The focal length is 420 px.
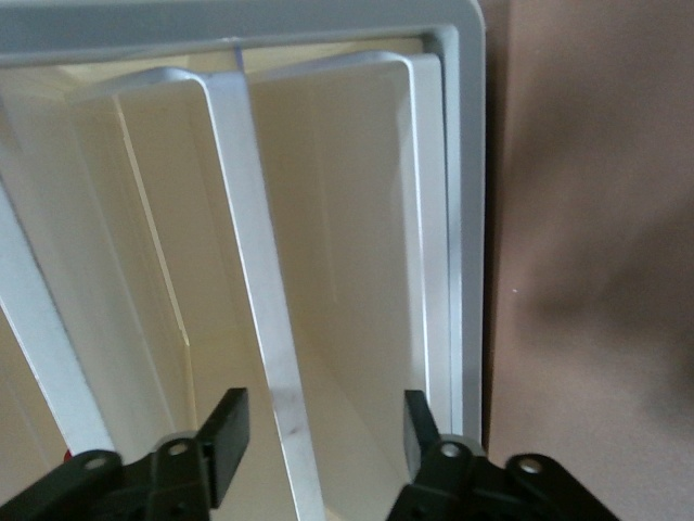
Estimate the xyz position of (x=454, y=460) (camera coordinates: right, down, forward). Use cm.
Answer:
(2.7, 5.1, 10.9)

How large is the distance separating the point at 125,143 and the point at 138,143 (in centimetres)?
1.3

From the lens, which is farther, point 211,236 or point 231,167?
point 211,236

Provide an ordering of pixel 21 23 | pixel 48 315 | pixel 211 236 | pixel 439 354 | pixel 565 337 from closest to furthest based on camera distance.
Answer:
pixel 21 23 → pixel 48 315 → pixel 565 337 → pixel 439 354 → pixel 211 236

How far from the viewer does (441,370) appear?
0.182 metres

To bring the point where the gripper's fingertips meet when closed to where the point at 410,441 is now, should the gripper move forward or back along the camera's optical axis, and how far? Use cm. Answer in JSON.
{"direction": "back", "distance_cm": 3.1}

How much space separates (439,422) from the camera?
19.3cm

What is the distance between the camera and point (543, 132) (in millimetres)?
138

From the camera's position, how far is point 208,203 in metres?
0.461

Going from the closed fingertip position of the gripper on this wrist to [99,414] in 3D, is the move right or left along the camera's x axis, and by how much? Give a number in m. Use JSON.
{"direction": "left", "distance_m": 0.070}

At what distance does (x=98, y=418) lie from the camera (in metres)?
0.133

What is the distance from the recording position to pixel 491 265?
0.176 m

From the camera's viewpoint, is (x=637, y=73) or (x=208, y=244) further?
(x=208, y=244)

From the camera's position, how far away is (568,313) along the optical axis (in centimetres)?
14.4

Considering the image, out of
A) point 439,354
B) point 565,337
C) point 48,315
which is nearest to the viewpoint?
point 48,315

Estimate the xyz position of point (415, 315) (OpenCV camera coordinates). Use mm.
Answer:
(28, 22, 182)

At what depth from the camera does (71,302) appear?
0.438 ft

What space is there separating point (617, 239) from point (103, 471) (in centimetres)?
15.3

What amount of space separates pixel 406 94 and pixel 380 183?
46 millimetres

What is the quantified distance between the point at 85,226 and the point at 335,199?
0.123 meters

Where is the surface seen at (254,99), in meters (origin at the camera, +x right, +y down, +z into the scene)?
(-0.070, -0.121, 0.306)

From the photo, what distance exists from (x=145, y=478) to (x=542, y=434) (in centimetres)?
14.5

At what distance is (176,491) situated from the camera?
92 millimetres

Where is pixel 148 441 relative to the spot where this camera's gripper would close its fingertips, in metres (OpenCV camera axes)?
(-0.086, 0.022, 0.034)

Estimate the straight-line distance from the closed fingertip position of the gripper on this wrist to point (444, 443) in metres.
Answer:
0.062

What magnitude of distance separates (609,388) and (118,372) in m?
0.182
